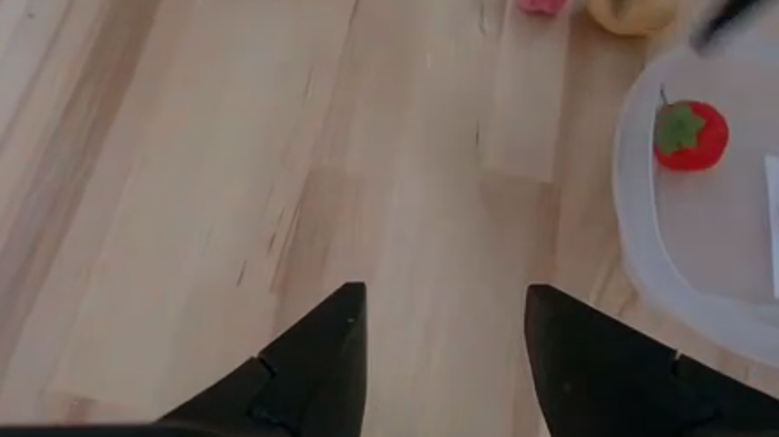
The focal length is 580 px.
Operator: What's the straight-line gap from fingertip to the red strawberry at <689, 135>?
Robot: ~0.256 m
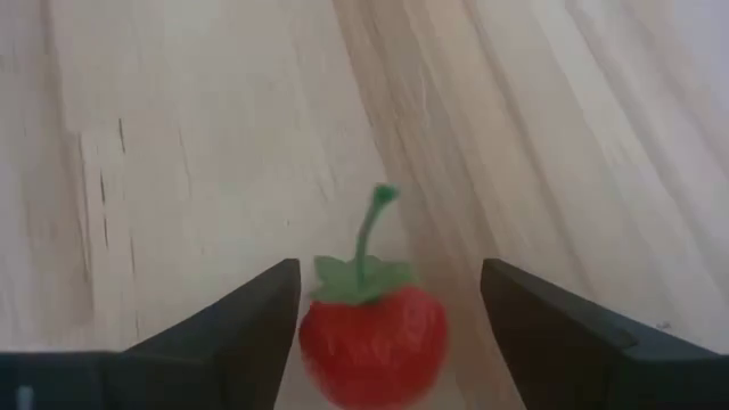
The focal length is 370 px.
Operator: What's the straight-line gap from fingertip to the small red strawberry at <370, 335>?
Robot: ~0.024 m
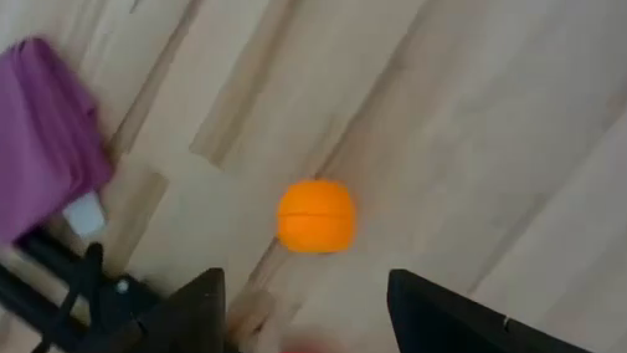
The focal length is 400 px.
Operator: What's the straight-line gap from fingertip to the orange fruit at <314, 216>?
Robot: ~0.143 m
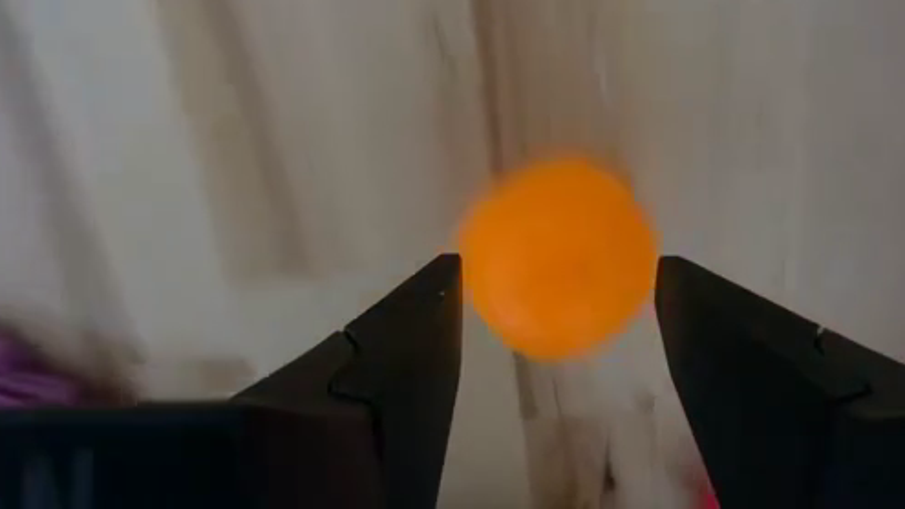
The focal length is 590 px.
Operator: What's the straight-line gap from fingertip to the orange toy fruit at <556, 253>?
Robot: ~0.038 m
